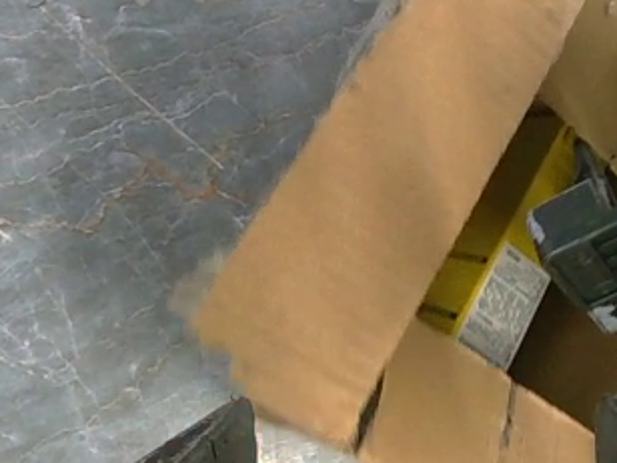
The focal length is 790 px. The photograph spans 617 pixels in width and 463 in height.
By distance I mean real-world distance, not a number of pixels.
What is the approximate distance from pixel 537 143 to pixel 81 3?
0.627ft

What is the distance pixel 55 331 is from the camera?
32.7 centimetres

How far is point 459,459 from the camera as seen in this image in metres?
0.230

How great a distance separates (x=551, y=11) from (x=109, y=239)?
0.637 feet

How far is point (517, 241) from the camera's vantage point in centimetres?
32.0

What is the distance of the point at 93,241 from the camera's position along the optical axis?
33.5 cm

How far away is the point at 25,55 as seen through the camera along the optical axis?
333 millimetres

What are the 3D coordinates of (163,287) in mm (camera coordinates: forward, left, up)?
(343, 60, -24)

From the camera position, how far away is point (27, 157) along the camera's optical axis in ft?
1.081

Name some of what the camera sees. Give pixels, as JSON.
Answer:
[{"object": "slim yellow carton", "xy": [493, 269]}]

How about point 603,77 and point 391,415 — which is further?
point 603,77

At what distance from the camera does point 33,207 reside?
12.94 inches

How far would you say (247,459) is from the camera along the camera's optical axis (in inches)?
5.61

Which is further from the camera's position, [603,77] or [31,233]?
[31,233]

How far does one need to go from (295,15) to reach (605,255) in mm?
214

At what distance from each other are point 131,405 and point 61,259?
2.56 inches

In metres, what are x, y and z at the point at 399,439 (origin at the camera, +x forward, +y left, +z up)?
(0.223, -0.026, -0.061)

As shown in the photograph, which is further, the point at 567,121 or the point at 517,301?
the point at 517,301
